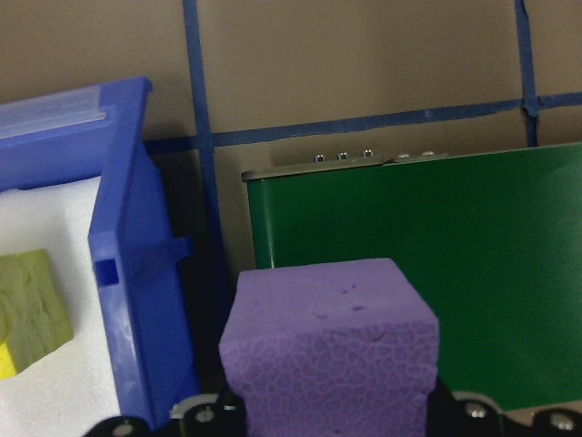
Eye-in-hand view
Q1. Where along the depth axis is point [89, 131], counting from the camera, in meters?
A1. The camera is 0.250 meters from point [89, 131].

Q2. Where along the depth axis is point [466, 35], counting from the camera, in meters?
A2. The camera is 0.314 meters from point [466, 35].

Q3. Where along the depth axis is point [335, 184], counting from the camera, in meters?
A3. The camera is 0.239 meters from point [335, 184].

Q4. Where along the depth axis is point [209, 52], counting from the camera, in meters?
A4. The camera is 0.310 meters from point [209, 52].

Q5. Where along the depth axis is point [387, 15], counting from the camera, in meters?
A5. The camera is 0.312 meters from point [387, 15].

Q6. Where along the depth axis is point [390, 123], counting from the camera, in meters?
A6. The camera is 0.314 meters from point [390, 123].

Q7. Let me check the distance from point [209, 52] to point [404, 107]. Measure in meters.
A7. Around 0.150 meters.

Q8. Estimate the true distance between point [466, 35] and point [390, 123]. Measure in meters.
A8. Straight line: 0.086 meters.

